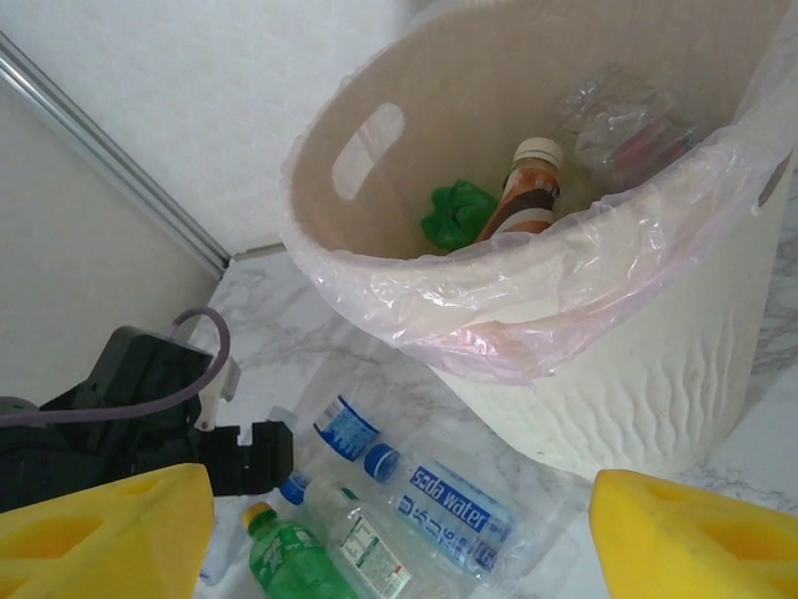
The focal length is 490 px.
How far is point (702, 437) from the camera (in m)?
0.330
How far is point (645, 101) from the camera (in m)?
0.248
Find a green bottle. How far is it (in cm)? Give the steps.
Position in the image: (455, 212)
Edge pixels: (436, 246), (473, 183)
Size in the image = sqrt((473 - 436)**2 + (246 - 183)**2) = 73 px
Real size ~ 5.8 cm
Distance = focal length * real size / size in the image = 490 * 5.8 / 73 = 38.9 cm
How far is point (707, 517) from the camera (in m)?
0.070
